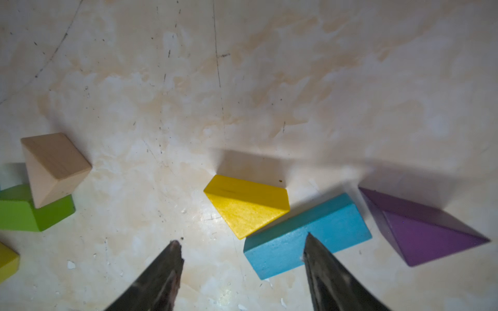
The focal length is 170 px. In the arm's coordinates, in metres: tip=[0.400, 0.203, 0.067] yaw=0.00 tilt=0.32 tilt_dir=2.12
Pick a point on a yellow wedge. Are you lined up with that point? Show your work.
Yellow wedge: pixel (248, 207)
Spot straight below the gripper: (251, 224)
Offset right in the picture: about -0.002 m
Offset up in the picture: about 0.012 m
Picture right, in the arm's axes = (cos(yaw), sin(yaw)) = (cos(0.00), sin(0.00)) = (1.000, 0.000)
Picture up, in the arm's axes = (-sin(yaw), cos(yaw)) = (0.000, 1.000)
Move = offset right * picture right + offset up * picture up = -0.002 * (1.000, 0.000) + 0.012 * (0.000, 1.000) = (-0.002, 0.012) m
Goal = tip + move = (0.400, 0.203) + (-0.002, 0.012) = (0.398, 0.215) m
Distance to move = sqrt((-0.002)^2 + 0.012^2) = 0.012 m
Lined up (within 0.02 m)? 0.012 < 0.02, so yes
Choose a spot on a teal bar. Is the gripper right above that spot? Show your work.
Teal bar: pixel (336, 223)
Spot straight below the gripper: (251, 224)
Offset right in the picture: about 0.059 m
Offset up in the picture: about -0.002 m
Picture right, in the arm's axes = (cos(yaw), sin(yaw)) = (cos(0.00), sin(0.00)) = (1.000, 0.000)
Picture up, in the arm's axes = (-sin(yaw), cos(yaw)) = (0.000, 1.000)
Move = offset right * picture right + offset up * picture up = 0.059 * (1.000, 0.000) + (-0.002) * (0.000, 1.000) = (0.059, -0.002) m
Goal = tip + move = (0.400, 0.203) + (0.059, -0.002) = (0.459, 0.201) m
Distance to move = sqrt(0.059^2 + (-0.002)^2) = 0.059 m
Lined up (within 0.02 m)? 0.059 >= 0.02, so no
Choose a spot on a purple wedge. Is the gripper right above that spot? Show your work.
Purple wedge: pixel (426, 236)
Spot straight below the gripper: (251, 224)
Offset right in the picture: about 0.105 m
Offset up in the picture: about 0.002 m
Picture right, in the arm's axes = (cos(yaw), sin(yaw)) = (cos(0.00), sin(0.00)) = (1.000, 0.000)
Picture up, in the arm's axes = (-sin(yaw), cos(yaw)) = (0.000, 1.000)
Move = offset right * picture right + offset up * picture up = 0.105 * (1.000, 0.000) + 0.002 * (0.000, 1.000) = (0.105, 0.002) m
Goal = tip + move = (0.400, 0.203) + (0.105, 0.002) = (0.505, 0.205) m
Distance to move = sqrt(0.105^2 + 0.002^2) = 0.105 m
Lined up (within 0.02 m)? 0.105 >= 0.02, so no
